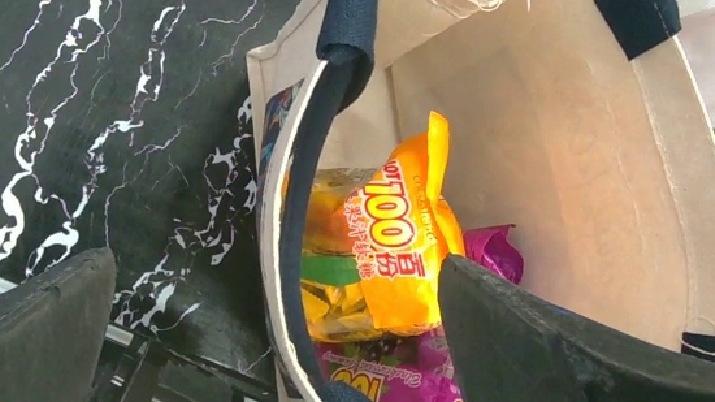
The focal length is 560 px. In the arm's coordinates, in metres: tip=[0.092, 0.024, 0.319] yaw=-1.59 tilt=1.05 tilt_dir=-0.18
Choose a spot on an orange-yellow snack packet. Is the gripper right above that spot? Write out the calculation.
Orange-yellow snack packet: pixel (382, 230)
Where the gripper would land: (170, 276)
Gap right in the image: about 0.110 m
Gap up in the image: about 0.026 m
Image right, in the arm's axes = (cos(yaw), sin(yaw)) = (cos(-1.59), sin(-1.59)) = (-0.019, -1.000)
Image up, in the arm's axes = (-sin(yaw), cos(yaw)) = (1.000, -0.019)
Move = gap right * image right + gap up * image up = 0.110 * (-0.019, -1.000) + 0.026 * (1.000, -0.019) = (0.024, -0.110) m
Target = tip + move = (0.092, 0.024) + (0.024, -0.110) = (0.116, -0.086) m
Length of the move = sqrt(0.024^2 + (-0.110)^2) = 0.113 m
Lined up (within 0.02 m)? 0.113 >= 0.02, so no
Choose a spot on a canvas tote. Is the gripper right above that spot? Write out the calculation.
Canvas tote: pixel (512, 35)
Where the gripper would land: (170, 276)
Gap right in the image: about 0.187 m
Gap up in the image: about 0.147 m
Image right, in the arm's axes = (cos(yaw), sin(yaw)) = (cos(-1.59), sin(-1.59)) = (-0.019, -1.000)
Image up, in the arm's axes = (-sin(yaw), cos(yaw)) = (1.000, -0.019)
Move = gap right * image right + gap up * image up = 0.187 * (-0.019, -1.000) + 0.147 * (1.000, -0.019) = (0.143, -0.190) m
Target = tip + move = (0.092, 0.024) + (0.143, -0.190) = (0.235, -0.166) m
Length of the move = sqrt(0.143^2 + (-0.190)^2) = 0.238 m
Lined up (within 0.02 m)? 0.238 >= 0.02, so no
